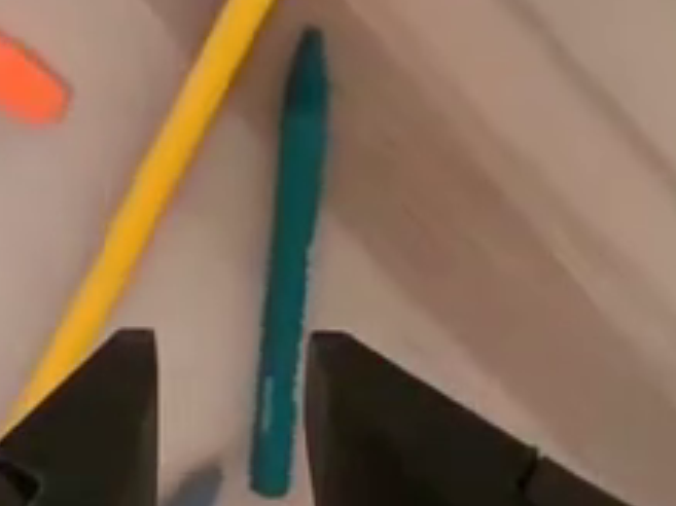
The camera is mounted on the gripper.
* **range to point 652,461:** 20.2 centimeters
* **closer to camera (point 470,319 vs point 134,485):** point 134,485
* **Euclidean distance point 652,461 to point 535,118:** 6.8 centimeters
* **point 640,455 compared to point 57,433, nearer:** point 57,433
